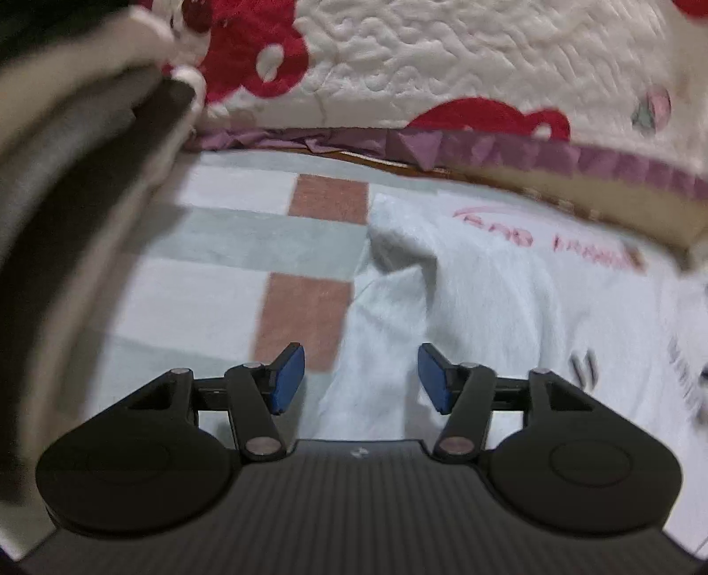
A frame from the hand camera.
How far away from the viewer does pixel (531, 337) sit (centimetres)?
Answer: 18.3
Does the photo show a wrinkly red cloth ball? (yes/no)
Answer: no
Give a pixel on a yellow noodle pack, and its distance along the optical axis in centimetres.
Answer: not in the image
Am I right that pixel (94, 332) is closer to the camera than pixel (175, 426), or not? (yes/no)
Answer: no
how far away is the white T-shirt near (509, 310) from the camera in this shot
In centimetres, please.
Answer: 18.9
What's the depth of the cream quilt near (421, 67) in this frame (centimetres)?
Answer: 26.8
